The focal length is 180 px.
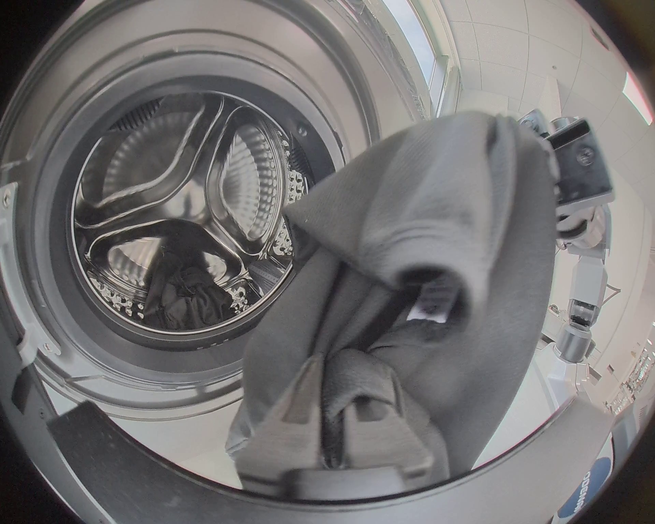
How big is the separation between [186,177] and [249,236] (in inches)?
8.93

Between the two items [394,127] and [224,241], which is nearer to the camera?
[394,127]

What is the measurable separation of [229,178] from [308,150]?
273 millimetres

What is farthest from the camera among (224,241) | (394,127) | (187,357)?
(224,241)

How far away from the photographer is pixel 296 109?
0.379 ft

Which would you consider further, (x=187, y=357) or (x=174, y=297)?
(x=174, y=297)

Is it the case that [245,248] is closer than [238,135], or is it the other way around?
[238,135]

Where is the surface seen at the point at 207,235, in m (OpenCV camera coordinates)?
(-0.283, -0.063, 0.367)

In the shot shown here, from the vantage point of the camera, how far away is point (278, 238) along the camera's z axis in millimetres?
505

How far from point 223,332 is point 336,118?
1.044ft

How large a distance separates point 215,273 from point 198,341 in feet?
0.87

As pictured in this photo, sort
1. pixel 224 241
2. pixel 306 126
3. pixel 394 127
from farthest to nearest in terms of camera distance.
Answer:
1. pixel 224 241
2. pixel 394 127
3. pixel 306 126

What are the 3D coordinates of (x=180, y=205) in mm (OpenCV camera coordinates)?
(-302, -115, 289)

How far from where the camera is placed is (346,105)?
0.15 m

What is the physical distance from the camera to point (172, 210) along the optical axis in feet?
0.92

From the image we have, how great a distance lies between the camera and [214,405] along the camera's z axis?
0.18 meters

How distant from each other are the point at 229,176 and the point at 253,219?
0.436 ft

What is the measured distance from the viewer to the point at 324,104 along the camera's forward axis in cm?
13.2

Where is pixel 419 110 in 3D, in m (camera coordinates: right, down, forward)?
(0.162, -0.266, 0.230)

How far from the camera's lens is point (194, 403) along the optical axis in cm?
15.8

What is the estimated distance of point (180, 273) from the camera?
32.1cm

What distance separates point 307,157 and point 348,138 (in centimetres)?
5.1

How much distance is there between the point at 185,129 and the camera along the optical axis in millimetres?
222
